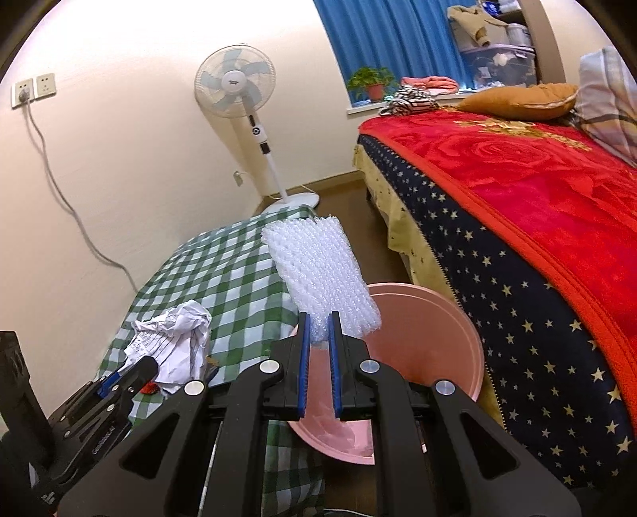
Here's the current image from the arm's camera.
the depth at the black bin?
No black bin visible

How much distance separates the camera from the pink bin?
About 12.2 in

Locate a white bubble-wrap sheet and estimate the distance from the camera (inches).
319,271, 5.7 in

